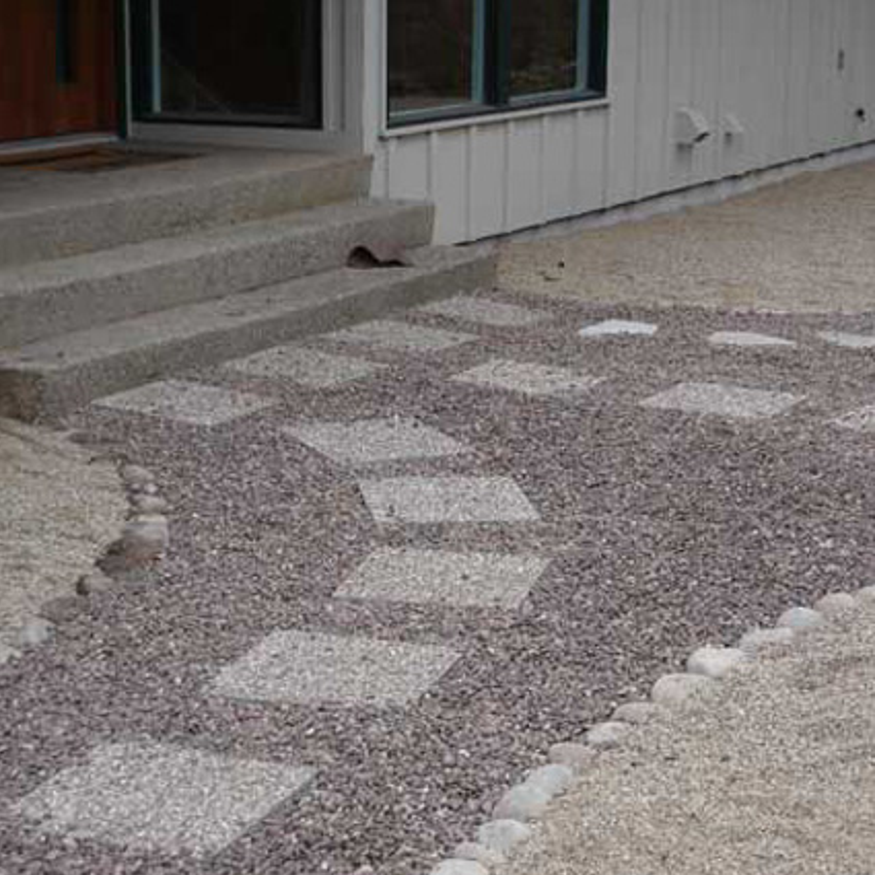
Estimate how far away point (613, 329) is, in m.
7.906
